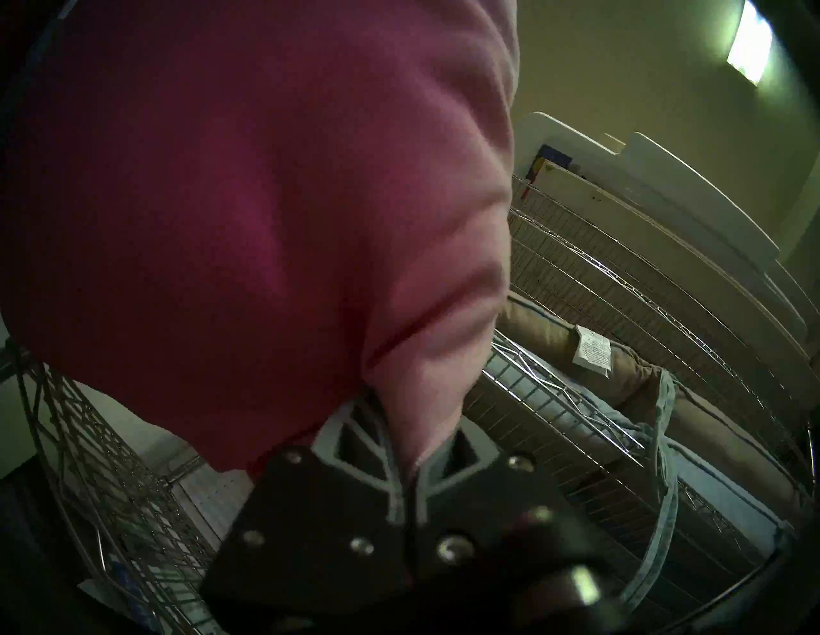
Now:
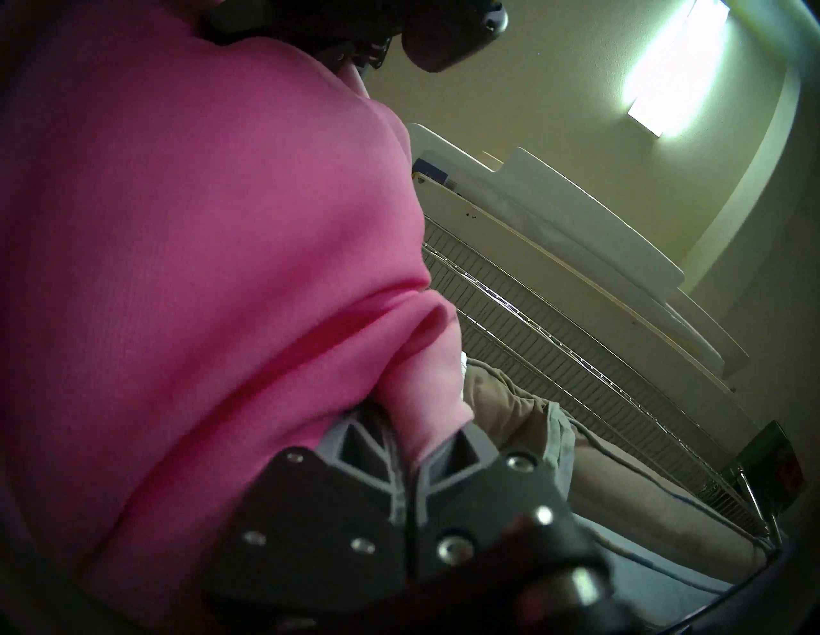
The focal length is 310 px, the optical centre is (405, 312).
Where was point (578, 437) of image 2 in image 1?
[679, 393]
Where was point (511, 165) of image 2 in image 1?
[630, 148]
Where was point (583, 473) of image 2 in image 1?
[679, 415]
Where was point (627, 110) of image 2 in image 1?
[726, 56]
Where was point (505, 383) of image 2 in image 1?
[633, 357]
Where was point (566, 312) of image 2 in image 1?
[680, 283]
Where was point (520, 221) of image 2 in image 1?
[640, 199]
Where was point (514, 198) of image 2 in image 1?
[634, 178]
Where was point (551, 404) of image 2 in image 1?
[663, 371]
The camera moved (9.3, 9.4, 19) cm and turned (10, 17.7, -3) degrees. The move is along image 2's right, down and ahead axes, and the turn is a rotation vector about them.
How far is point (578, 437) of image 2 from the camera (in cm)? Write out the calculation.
Match in image 1: (679, 393)
Lens distortion: too large to triangulate
Estimated depth ~ 29.6 cm
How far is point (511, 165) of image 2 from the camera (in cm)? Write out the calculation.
Match in image 1: (630, 148)
Lens distortion: too large to triangulate
Estimated depth ~ 69.5 cm
